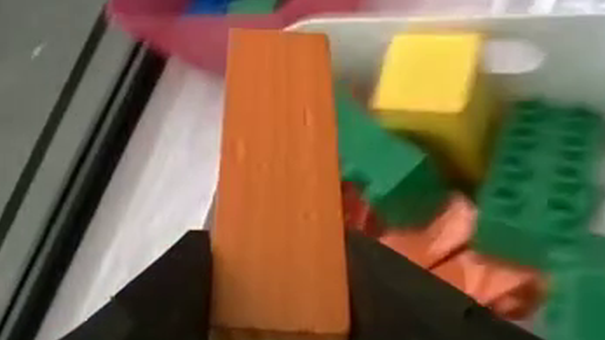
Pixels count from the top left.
Of the spot at x=422, y=213 and the long orange block at x=279, y=178, nearest the camera position is the long orange block at x=279, y=178.
Of the spot at x=28, y=39 and the spot at x=129, y=253, nearest the camera position is the spot at x=129, y=253.
Of the spot at x=583, y=264 and the spot at x=267, y=309, nearest the camera position is the spot at x=267, y=309.
Of the spot at x=30, y=281 and the spot at x=520, y=283, nearest the camera position is the spot at x=520, y=283.
